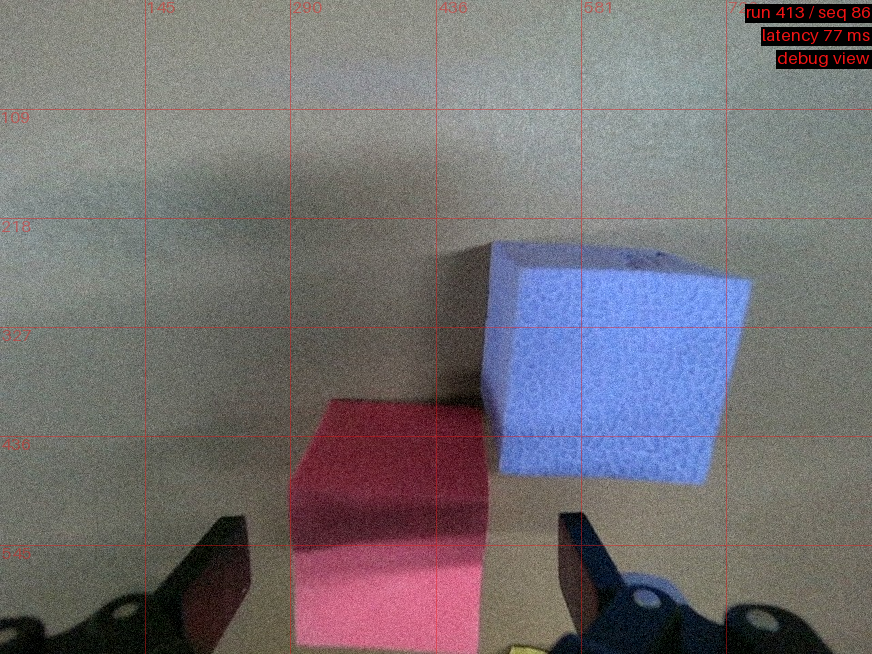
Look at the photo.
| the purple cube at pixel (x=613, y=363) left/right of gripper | Right |
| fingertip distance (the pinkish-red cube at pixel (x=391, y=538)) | 0.01 m |
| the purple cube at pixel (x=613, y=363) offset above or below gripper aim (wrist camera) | 0.05 m up |
